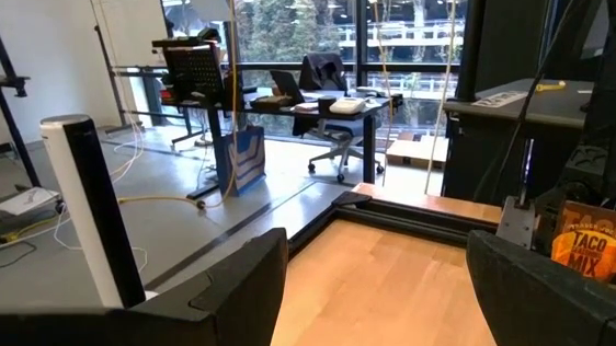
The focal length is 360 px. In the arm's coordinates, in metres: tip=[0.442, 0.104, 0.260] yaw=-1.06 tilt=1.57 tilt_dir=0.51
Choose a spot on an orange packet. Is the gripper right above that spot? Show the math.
Orange packet: pixel (594, 233)
Spot straight below the gripper: below the picture
Offset right in the picture ≈ 0.303 m
Offset up in the picture ≈ 0.291 m
Picture right, in the arm's axes = (cos(yaw), sin(yaw)) = (cos(-1.06), sin(-1.06)) = (0.489, -0.872)
Picture up, in the arm's axes = (-sin(yaw), cos(yaw)) = (0.872, 0.489)
Move = offset right × picture right + offset up × picture up = 0.303 × (0.489, -0.872) + 0.291 × (0.872, 0.489) = (0.402, -0.122) m
Target = tip + move = (0.442, 0.104) + (0.402, -0.122) = (0.844, -0.018) m
Distance to move = √(0.402² + (-0.122)²) = 0.420 m
Lined up (within 0.02 m)? 0.420 ≥ 0.02, so no
